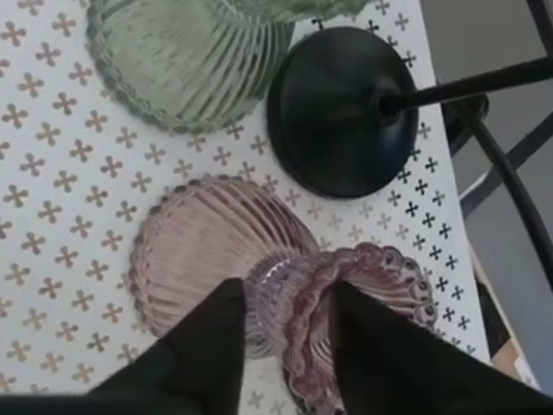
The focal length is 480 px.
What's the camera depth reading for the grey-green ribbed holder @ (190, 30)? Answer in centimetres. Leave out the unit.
16.2
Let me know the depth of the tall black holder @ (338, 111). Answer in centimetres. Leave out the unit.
18.4
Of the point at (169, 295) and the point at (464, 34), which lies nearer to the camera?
point at (169, 295)
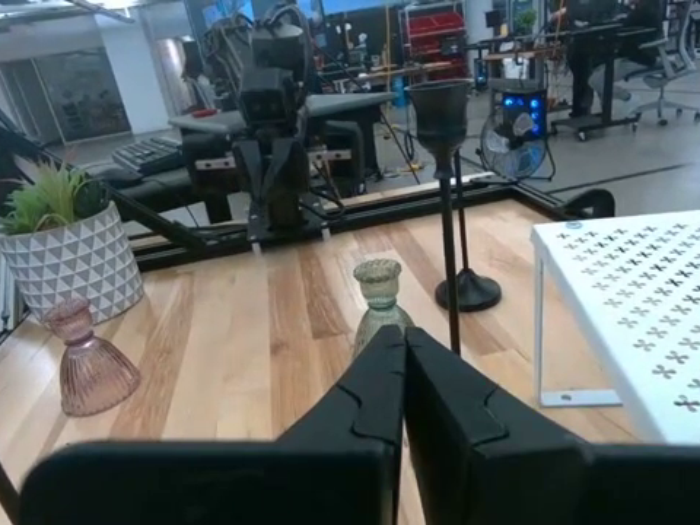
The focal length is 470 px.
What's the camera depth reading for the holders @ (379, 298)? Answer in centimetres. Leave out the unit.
38.3
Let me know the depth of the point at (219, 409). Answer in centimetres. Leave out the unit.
39.6
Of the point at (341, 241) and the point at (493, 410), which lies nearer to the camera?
point at (493, 410)
